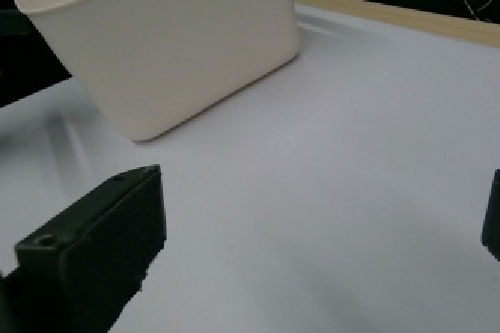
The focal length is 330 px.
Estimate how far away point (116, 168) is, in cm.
33.2
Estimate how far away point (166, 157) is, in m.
0.329
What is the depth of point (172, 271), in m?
0.231
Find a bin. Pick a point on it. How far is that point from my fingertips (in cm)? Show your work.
Where the fingertips would meet: pixel (316, 171), depth ≈ 11.2 cm
Bin: pixel (167, 45), depth ≈ 30.6 cm
Ahead = object depth - fingertip depth = 30.6 - 11.2 = 19.4 cm
Right of the fingertips ≈ -12.4 cm
Down from the fingertips ≈ -10.6 cm
Distance = √(ahead² + right² + down²) = √(19.4² + (-12.4)² + (-10.6)²) = 25.3 cm
